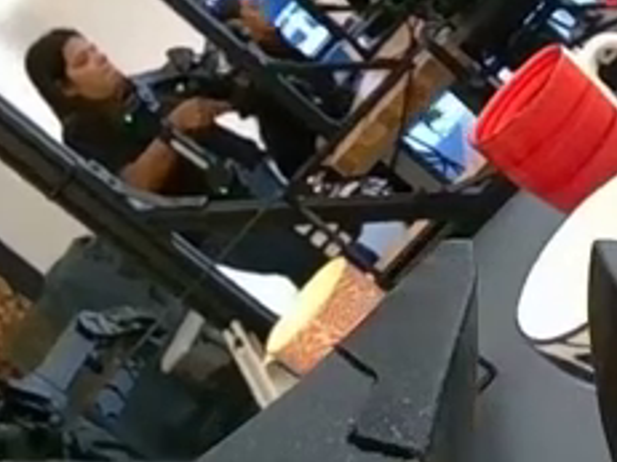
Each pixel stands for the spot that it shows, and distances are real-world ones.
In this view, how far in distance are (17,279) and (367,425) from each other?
98.50 inches

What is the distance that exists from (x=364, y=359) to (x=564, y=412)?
41.1 centimetres

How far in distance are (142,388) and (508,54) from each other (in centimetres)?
53.0

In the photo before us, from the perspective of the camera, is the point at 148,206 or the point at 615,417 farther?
the point at 148,206

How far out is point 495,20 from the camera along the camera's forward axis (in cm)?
69.0

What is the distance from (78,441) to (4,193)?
187.1cm

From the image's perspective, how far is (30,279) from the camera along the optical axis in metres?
2.465

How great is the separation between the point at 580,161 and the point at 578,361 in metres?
0.273

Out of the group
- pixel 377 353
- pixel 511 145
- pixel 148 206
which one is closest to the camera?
pixel 377 353

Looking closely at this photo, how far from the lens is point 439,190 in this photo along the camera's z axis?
0.796 m

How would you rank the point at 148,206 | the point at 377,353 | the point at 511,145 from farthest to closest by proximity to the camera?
the point at 148,206 > the point at 511,145 > the point at 377,353

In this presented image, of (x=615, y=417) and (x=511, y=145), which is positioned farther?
(x=511, y=145)

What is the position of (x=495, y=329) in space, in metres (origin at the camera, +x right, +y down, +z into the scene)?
(0.130, 0.068, 0.597)

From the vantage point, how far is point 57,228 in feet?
8.392

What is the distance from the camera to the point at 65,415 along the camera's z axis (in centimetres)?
88.1

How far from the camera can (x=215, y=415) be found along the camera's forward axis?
0.989m

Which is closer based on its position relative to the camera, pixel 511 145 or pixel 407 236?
pixel 511 145

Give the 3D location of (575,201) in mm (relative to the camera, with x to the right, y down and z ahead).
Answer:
(175, -19, 551)

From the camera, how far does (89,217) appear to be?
0.764 m

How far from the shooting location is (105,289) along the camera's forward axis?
1.980 m

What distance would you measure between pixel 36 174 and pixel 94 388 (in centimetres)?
28.4

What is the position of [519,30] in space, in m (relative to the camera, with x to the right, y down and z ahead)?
(0.177, -0.168, 0.702)

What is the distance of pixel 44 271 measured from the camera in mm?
2482
